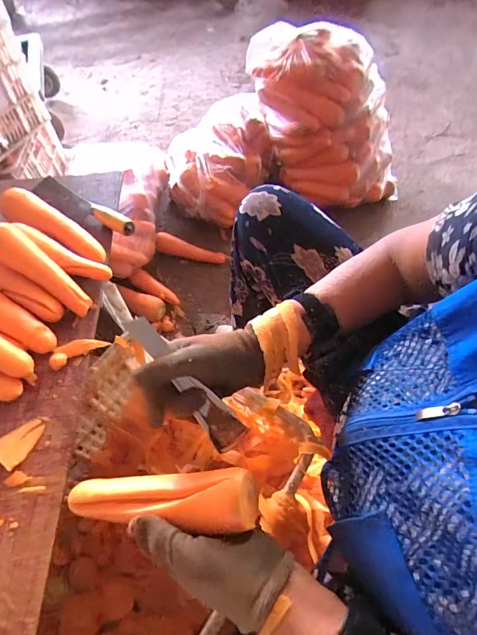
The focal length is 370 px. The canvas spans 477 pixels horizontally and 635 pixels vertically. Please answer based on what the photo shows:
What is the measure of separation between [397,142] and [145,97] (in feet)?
3.224

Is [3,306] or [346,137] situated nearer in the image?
[3,306]

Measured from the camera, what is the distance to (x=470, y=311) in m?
0.288

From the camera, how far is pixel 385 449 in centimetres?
31.1

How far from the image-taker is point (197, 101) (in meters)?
1.443

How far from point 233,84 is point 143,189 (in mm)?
779

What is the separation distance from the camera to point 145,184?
1.024 metres

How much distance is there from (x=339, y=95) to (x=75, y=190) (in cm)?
63.2

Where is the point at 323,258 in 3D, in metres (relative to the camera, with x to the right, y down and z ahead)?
(0.114, -0.079, 0.497)

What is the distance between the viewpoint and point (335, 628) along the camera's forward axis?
0.921ft

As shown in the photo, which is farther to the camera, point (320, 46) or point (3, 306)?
point (320, 46)

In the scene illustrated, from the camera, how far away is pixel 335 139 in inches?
37.37

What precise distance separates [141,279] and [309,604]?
2.704ft

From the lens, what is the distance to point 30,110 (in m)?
0.912

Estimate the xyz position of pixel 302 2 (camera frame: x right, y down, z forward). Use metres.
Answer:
(0.287, -1.414, 1.671)

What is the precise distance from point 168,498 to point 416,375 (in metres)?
0.251

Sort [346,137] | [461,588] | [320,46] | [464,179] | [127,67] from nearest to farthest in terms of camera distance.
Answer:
[461,588]
[320,46]
[346,137]
[464,179]
[127,67]

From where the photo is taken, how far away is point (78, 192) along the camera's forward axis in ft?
2.411

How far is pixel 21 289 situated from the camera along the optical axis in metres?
0.564

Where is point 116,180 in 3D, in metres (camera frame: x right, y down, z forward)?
(-0.246, -0.274, 0.746)

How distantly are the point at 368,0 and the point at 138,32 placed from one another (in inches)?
44.98

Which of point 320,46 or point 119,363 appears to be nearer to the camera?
point 119,363

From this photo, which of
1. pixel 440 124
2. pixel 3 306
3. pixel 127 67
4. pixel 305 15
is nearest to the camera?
pixel 3 306
